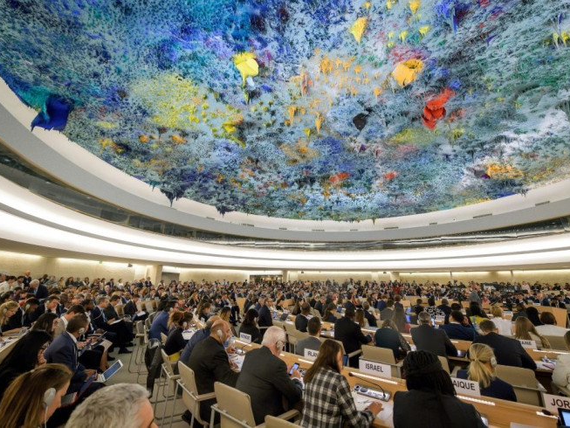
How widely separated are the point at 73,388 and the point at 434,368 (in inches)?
168

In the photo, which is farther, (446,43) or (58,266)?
(58,266)

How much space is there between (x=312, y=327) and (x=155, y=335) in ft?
11.1

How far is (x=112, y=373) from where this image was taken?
287 centimetres

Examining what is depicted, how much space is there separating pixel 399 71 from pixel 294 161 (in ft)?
15.2

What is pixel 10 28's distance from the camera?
16.2 ft

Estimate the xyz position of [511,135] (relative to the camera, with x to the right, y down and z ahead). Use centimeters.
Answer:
(675, -232, 758)

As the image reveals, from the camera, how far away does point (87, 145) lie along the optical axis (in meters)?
8.69

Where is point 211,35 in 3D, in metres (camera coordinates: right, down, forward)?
(-1.36, -3.34, 5.09)

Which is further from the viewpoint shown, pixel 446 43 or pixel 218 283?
pixel 218 283

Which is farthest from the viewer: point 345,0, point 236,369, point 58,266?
point 58,266

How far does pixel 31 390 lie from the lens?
1566mm

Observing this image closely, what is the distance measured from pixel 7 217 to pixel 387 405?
38.5ft

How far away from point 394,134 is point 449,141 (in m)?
1.82

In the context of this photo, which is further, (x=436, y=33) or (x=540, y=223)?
(x=540, y=223)

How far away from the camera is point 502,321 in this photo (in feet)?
19.4

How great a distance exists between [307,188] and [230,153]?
4.25 m

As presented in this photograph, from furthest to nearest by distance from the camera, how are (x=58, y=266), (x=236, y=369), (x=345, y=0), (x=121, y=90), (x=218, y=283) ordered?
1. (x=218, y=283)
2. (x=58, y=266)
3. (x=121, y=90)
4. (x=345, y=0)
5. (x=236, y=369)

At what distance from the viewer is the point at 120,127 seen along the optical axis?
25.3ft

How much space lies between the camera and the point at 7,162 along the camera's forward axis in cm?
710

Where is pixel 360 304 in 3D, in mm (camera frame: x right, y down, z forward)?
(3126, 3687, 10753)

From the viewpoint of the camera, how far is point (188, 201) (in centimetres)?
1457

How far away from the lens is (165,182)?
37.9 ft
